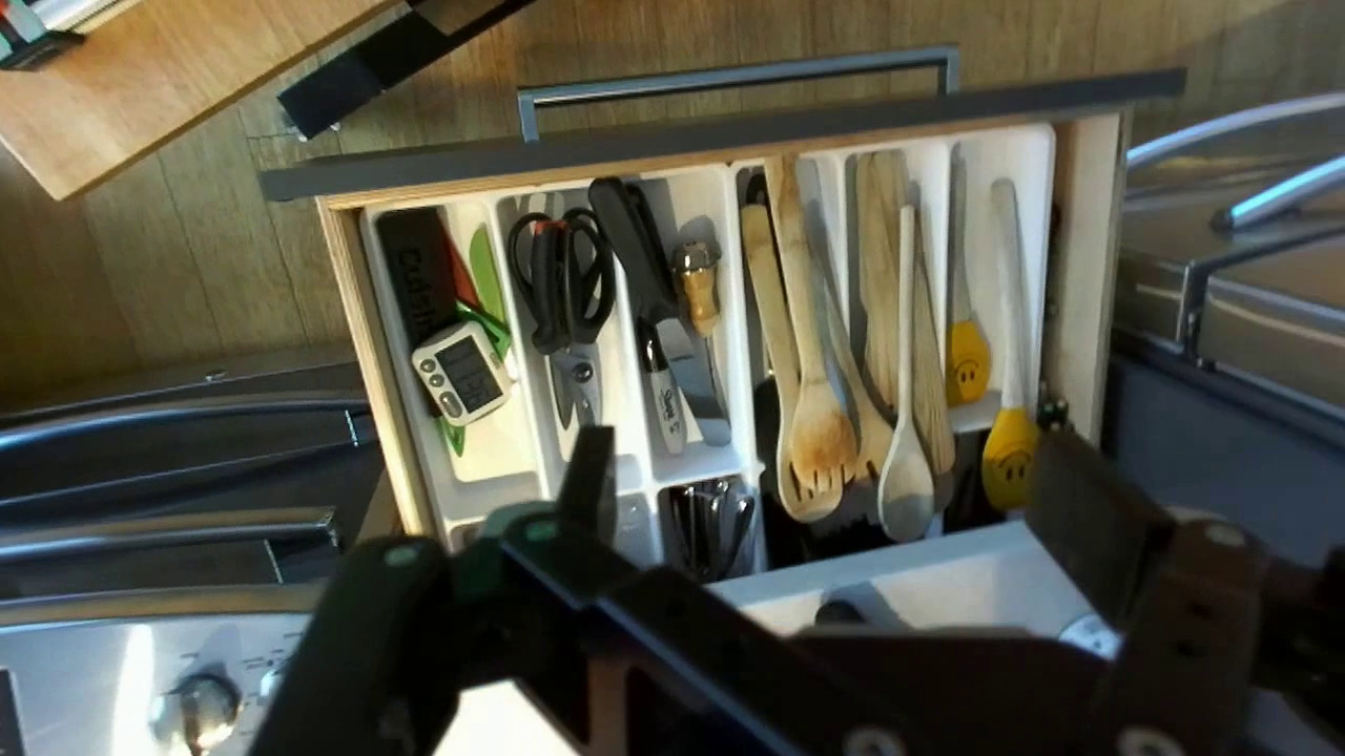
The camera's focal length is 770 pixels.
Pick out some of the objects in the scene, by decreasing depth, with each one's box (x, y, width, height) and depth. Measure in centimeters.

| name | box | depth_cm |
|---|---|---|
| wooden spatula | [946, 146, 46, 259] | 74.7 |
| wooden spatula | [981, 178, 58, 332] | 74.0 |
| wooden spoon | [878, 206, 57, 336] | 70.9 |
| white utensil tray | [359, 124, 696, 440] | 69.6 |
| open wooden drawer | [262, 71, 922, 491] | 67.3 |
| wooden spatula | [855, 153, 44, 265] | 66.9 |
| wooden spoon | [765, 154, 92, 340] | 66.6 |
| wooden spoon | [741, 205, 102, 318] | 63.9 |
| wooden handled tool | [675, 242, 45, 96] | 63.9 |
| white digital timer | [412, 320, 100, 106] | 63.3 |
| green plastic utensil | [469, 226, 39, 97] | 62.8 |
| black scissors | [508, 208, 108, 219] | 61.5 |

